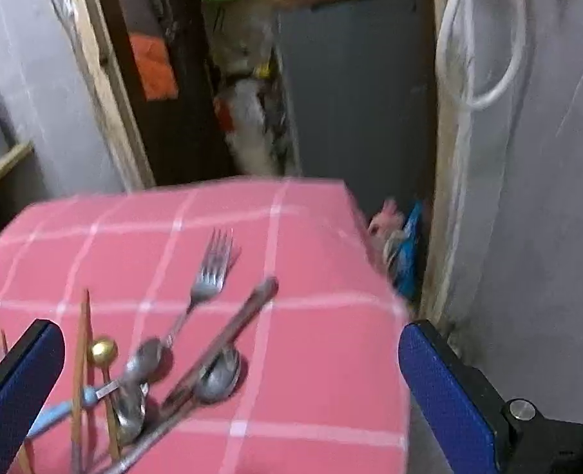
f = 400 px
Prompt: Let me know the depth of point (305, 225). Give it in centimetres.
Response: 35.6 centimeters

Prompt: Which is nearer to the camera, would you say: point (228, 386) or point (478, 3)?
Response: point (228, 386)

Prompt: Point (228, 386) to point (492, 89), how far (centimetres)?
Response: 65.4 centimeters

Prompt: What's the camera depth reading for point (143, 437) (centimetres)?
Response: 21.8 centimeters

Prompt: I want to know how far point (225, 82) is from the camera. Give it in centimetres.
Response: 174.3 centimeters

Prompt: From where this photo was taken, how far away is point (82, 221) (centimetres)?
Response: 42.6 centimeters

